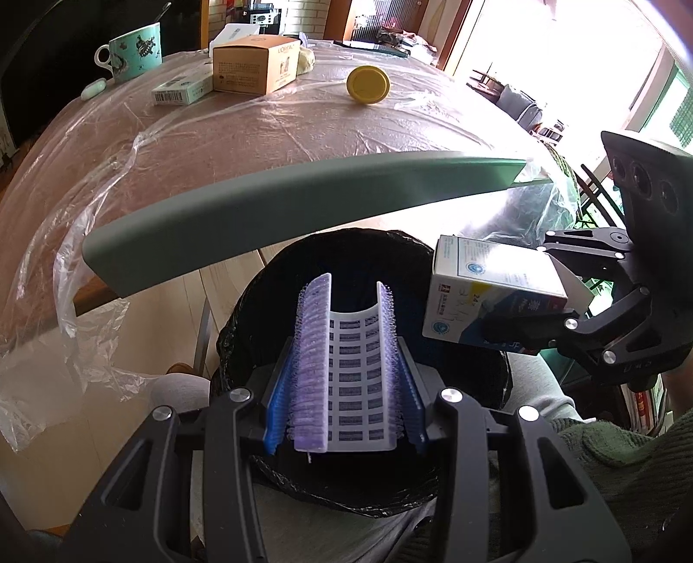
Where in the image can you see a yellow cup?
(368, 85)

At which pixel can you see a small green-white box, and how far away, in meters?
[182,91], 0.142 meters

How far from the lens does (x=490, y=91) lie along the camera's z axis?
185.9 centimetres

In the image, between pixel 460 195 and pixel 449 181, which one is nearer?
pixel 449 181

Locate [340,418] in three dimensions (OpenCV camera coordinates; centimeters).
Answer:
(-0.1, 4.5, 8.0)

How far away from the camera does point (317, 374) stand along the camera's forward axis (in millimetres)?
85

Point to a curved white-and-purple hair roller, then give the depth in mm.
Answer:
[347,377], 90 mm

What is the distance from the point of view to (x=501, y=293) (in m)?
0.111

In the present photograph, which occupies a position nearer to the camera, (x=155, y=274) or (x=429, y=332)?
(x=155, y=274)

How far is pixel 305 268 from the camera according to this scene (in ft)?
0.717

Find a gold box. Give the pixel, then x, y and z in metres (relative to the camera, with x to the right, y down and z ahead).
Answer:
[256,63], at (-0.068, -0.169, 0.145)

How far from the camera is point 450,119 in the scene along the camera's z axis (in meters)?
0.214

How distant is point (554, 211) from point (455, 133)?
0.273 meters

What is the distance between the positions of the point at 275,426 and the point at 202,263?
0.075 m

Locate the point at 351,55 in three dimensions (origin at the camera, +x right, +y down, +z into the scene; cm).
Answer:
(1.2, -34.6, 29.6)

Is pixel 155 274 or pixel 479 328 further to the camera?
pixel 479 328

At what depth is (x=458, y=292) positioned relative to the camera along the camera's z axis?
0.397 ft

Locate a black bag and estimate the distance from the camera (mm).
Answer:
(243, 329), 181 mm

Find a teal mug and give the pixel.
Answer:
(134, 52)

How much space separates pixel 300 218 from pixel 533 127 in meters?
2.295

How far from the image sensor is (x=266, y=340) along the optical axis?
0.199 metres

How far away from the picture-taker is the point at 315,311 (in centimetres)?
10.1

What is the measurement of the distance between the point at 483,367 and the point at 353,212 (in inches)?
7.52
